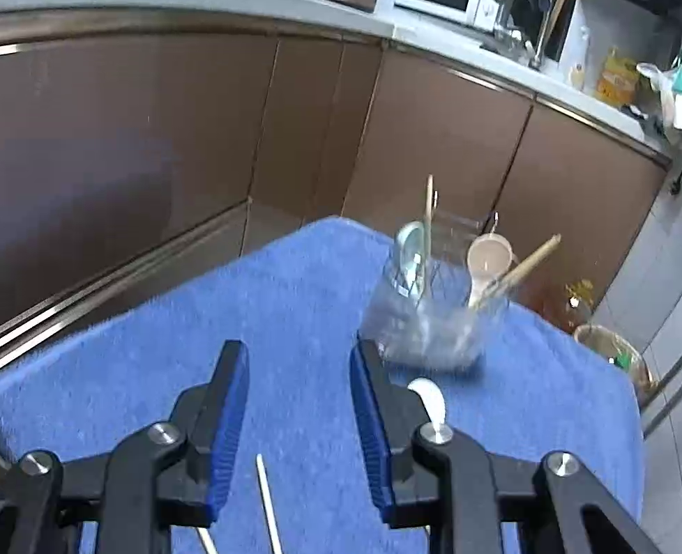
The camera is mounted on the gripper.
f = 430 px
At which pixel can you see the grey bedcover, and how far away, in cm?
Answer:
No grey bedcover in this image
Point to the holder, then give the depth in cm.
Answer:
[429, 322], 43.2 cm
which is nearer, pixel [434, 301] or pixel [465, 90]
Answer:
Pixel [434, 301]
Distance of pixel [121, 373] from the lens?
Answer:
About 34.7 cm
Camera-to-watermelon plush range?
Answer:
No watermelon plush in view
